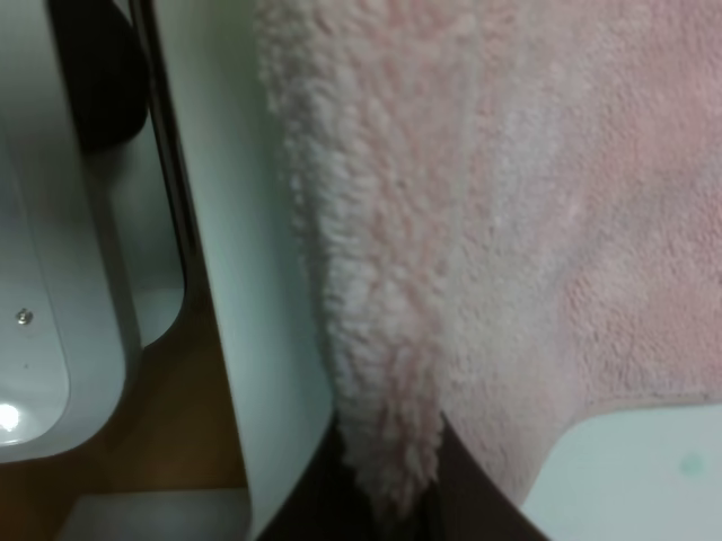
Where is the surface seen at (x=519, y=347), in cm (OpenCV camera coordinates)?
(5.0, 2.4, 22.2)

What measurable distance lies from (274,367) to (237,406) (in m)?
0.020

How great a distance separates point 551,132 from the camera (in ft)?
0.665

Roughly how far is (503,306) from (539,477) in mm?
68

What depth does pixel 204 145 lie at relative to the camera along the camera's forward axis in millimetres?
205

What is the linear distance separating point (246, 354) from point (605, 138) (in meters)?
0.131

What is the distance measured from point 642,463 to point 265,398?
13.3cm

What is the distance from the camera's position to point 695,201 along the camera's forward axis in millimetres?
214

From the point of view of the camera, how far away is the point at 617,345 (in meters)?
0.226

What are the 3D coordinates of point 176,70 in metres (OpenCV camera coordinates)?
(-0.054, -0.058, 0.198)

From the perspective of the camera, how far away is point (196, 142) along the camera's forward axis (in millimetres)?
205

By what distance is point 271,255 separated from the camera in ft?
0.711

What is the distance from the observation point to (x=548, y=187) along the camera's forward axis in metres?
0.208

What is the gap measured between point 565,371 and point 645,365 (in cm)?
2.6

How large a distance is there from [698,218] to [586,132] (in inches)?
1.84

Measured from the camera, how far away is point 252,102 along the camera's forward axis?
20.1cm

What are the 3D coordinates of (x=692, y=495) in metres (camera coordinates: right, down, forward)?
(0.118, 0.080, 0.248)

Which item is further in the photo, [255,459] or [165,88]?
[255,459]

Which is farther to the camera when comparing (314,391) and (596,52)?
(314,391)

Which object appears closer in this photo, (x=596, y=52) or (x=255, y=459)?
(x=596, y=52)

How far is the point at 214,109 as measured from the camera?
20.2 cm
